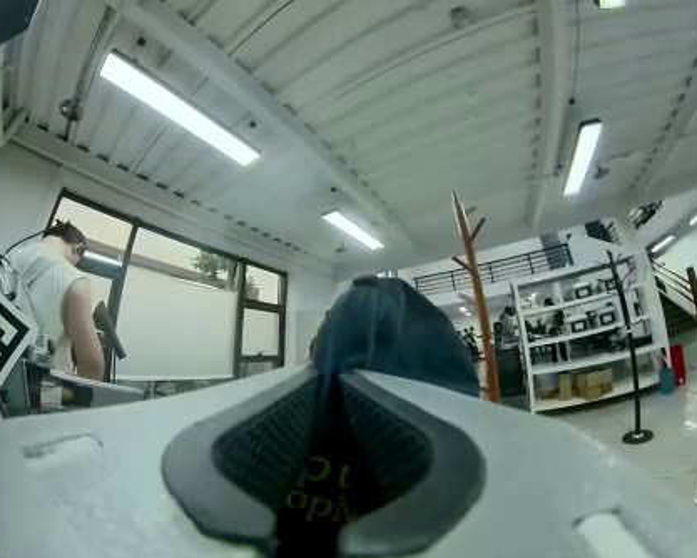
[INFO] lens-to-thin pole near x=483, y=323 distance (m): 0.8
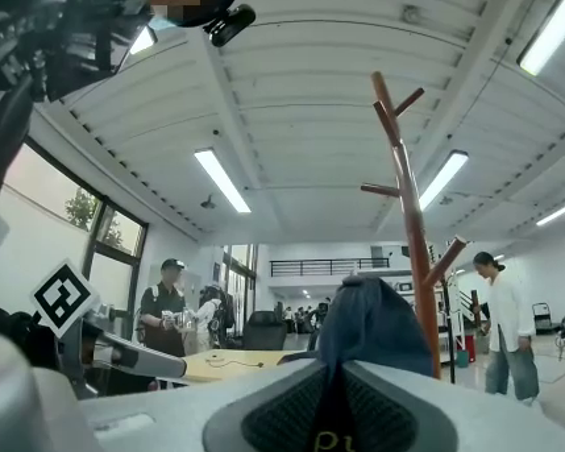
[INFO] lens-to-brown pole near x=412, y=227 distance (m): 0.3
